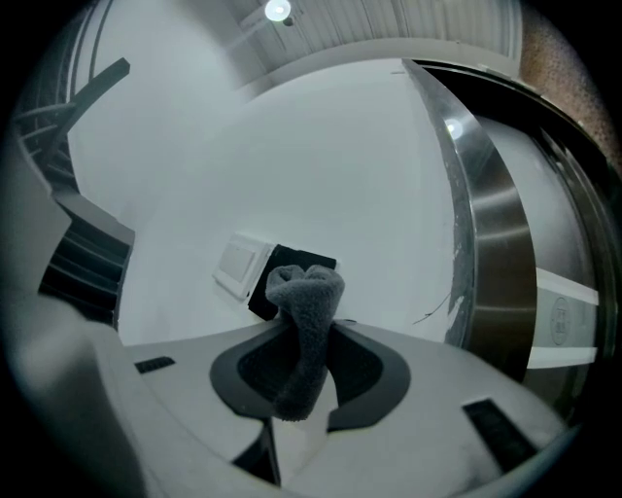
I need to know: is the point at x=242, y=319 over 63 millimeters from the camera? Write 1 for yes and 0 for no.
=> 1
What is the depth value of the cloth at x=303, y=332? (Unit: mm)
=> 85 millimeters or so.
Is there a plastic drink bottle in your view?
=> No, I can't see a plastic drink bottle.
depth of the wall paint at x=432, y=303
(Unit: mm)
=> 89 millimeters.
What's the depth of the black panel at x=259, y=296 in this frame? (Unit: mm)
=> Depth: 144 millimeters.
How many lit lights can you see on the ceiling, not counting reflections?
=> I can see one lit light on the ceiling.
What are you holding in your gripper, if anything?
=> I appear to be holding a dark grey, fuzzy piece of cloth.
